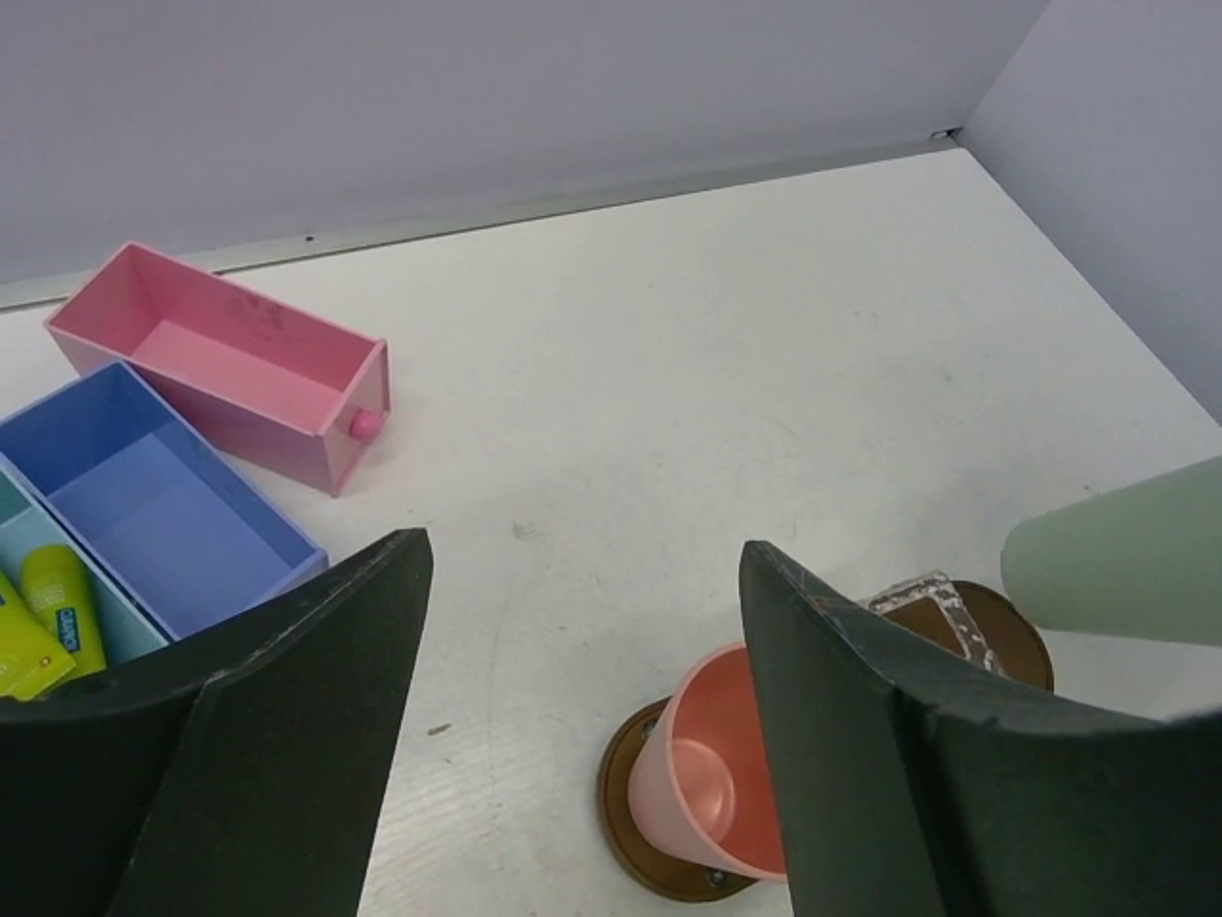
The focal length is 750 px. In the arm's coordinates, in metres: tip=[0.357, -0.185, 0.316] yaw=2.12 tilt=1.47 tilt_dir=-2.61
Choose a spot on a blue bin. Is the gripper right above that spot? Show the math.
Blue bin: at (176, 526)
Where the gripper would land: (485, 800)
Offset right in the image ≈ -0.193 m
Offset up in the image ≈ 0.137 m
Image right, in the arm's axes = (cos(yaw), sin(yaw)) = (cos(2.12), sin(2.12)) = (-0.522, 0.853)
Image up, in the arm's axes = (-sin(yaw), cos(yaw)) = (-0.853, -0.522)
Move = offset right × image right + offset up × image up = -0.193 × (-0.522, 0.853) + 0.137 × (-0.853, -0.522) = (-0.016, -0.236) m
Target = tip + move = (0.357, -0.185) + (-0.016, -0.236) = (0.341, -0.421) m
Distance to move = √((-0.016)² + (-0.236)²) = 0.237 m
Lined up (within 0.02 m)? 0.237 ≥ 0.02, so no
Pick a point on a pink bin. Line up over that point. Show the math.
Pink bin: at (287, 390)
Where the gripper would land: (485, 800)
Offset right in the image ≈ -0.154 m
Offset up in the image ≈ 0.239 m
Image right, in the arm's axes = (cos(yaw), sin(yaw)) = (cos(2.12), sin(2.12)) = (-0.522, 0.853)
Image up, in the arm's axes = (-sin(yaw), cos(yaw)) = (-0.853, -0.522)
Move = offset right × image right + offset up × image up = -0.154 × (-0.522, 0.853) + 0.239 × (-0.853, -0.522) = (-0.123, -0.256) m
Target = tip + move = (0.357, -0.185) + (-0.123, -0.256) = (0.234, -0.441) m
Distance to move = √((-0.123)² + (-0.256)²) = 0.284 m
Lined up to begin with (within 0.02 m)? 0.284 ≥ 0.02, so no
